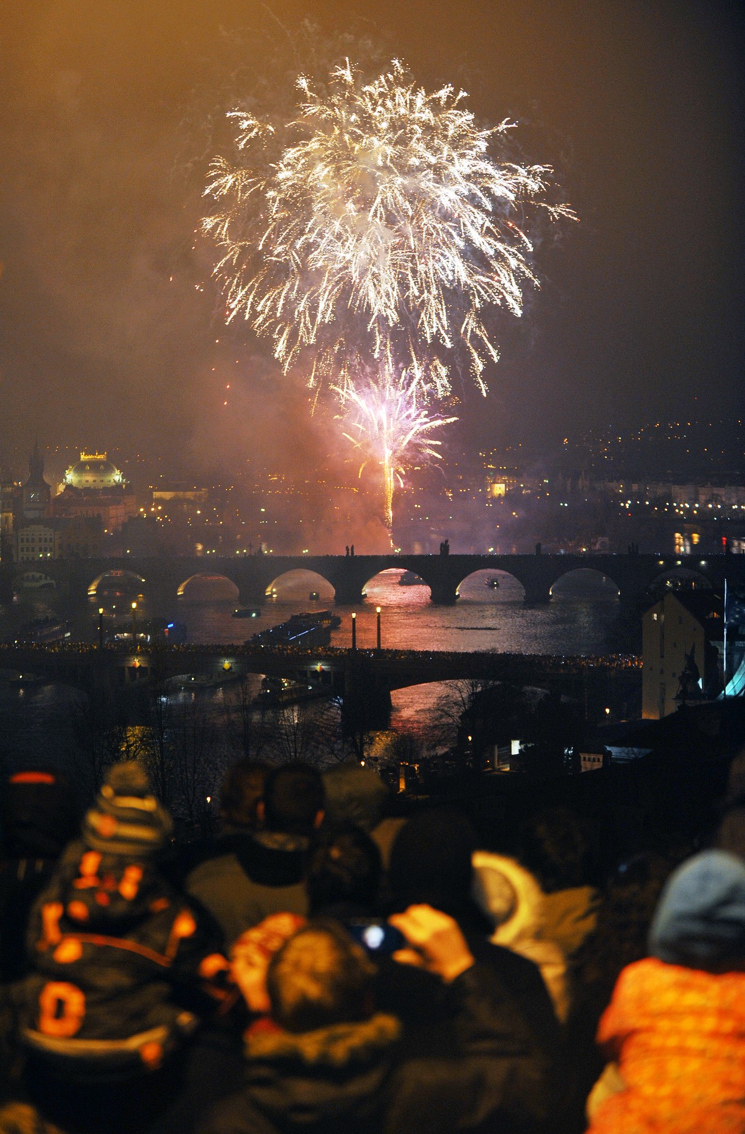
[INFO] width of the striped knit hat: 0.25 m.
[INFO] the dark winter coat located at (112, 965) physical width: 0.47 m.
